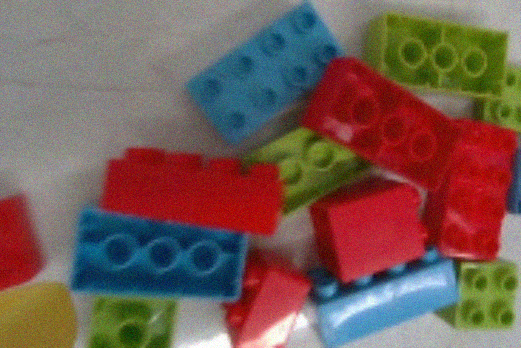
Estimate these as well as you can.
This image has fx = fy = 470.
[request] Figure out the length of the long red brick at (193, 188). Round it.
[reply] approx. 6 centimetres
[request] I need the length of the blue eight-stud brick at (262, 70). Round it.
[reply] approx. 6 centimetres
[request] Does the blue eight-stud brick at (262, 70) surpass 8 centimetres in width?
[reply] no
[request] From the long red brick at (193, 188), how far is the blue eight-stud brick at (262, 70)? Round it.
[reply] approx. 6 centimetres
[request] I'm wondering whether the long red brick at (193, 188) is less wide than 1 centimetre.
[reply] no
